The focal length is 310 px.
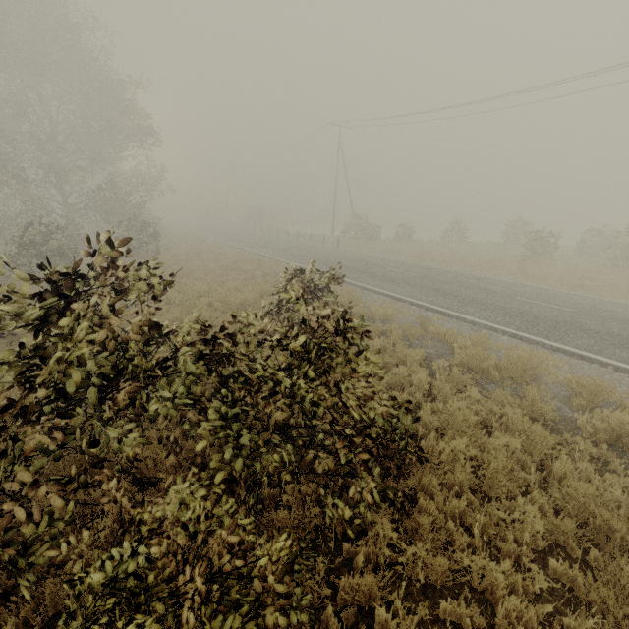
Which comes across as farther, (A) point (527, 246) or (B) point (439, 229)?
(B) point (439, 229)

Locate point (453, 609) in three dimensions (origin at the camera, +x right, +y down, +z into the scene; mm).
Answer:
(1466, 3112, 3314)

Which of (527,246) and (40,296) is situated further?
(527,246)

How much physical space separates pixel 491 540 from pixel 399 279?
13241 millimetres

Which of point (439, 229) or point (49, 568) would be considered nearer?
point (49, 568)

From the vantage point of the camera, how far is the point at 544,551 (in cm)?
402

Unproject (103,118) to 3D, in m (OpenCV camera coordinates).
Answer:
(-17.29, -16.08, 25.80)

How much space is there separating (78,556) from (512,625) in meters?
4.02

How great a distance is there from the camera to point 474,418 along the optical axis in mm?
5816

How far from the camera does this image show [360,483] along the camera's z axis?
3.57m

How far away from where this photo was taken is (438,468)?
17.3 ft

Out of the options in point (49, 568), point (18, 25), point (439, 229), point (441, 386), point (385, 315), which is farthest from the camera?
point (439, 229)

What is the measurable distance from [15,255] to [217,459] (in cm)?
1963

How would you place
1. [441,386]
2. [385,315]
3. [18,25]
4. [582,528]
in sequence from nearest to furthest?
[582,528], [441,386], [385,315], [18,25]

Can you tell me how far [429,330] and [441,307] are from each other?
2856mm

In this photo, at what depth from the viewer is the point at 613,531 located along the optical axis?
3.79 m

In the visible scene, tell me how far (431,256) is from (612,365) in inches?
628

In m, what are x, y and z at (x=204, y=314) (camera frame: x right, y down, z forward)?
(-3.89, 0.02, 11.17)

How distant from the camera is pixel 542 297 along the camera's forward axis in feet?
43.8

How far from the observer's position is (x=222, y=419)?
3443 millimetres

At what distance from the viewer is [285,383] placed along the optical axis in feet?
11.4

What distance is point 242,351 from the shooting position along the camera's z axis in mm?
3602

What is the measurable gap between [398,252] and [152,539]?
25539 millimetres
